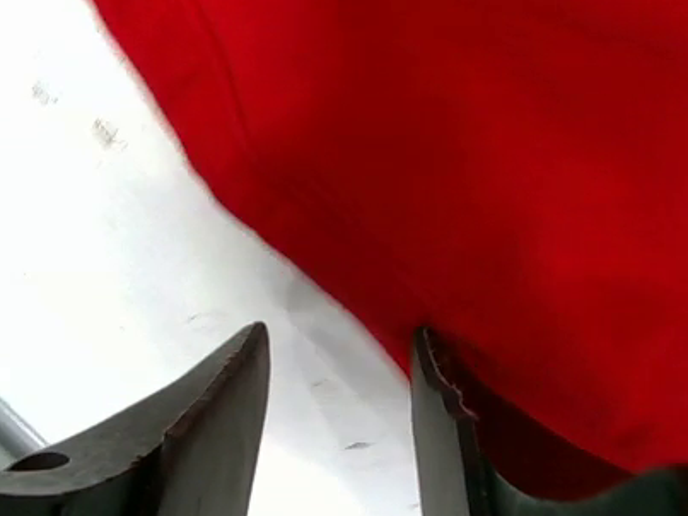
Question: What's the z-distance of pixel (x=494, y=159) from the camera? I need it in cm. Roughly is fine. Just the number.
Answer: 12

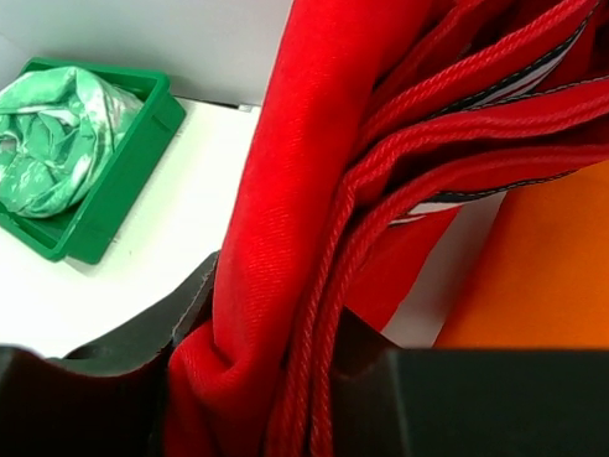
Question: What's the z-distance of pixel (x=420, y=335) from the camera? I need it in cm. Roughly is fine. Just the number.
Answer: 36

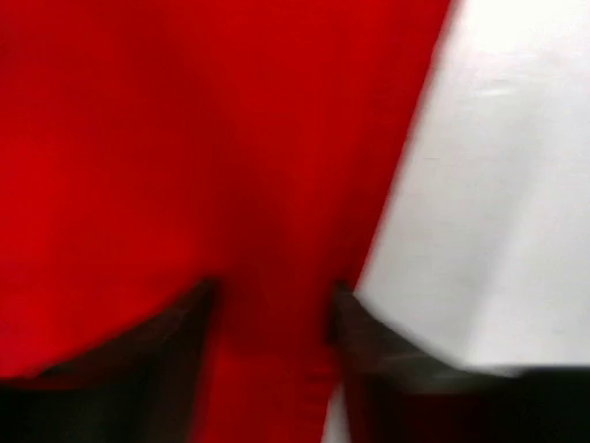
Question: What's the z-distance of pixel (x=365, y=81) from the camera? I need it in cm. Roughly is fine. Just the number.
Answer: 12

